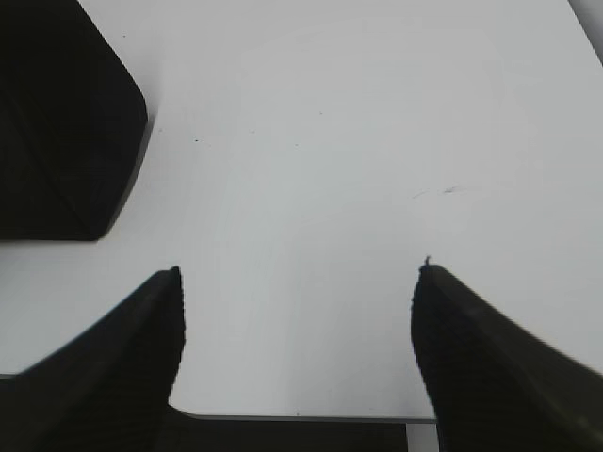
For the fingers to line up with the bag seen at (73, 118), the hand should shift 6 in left.
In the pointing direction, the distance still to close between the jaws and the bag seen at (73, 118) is 10 in.
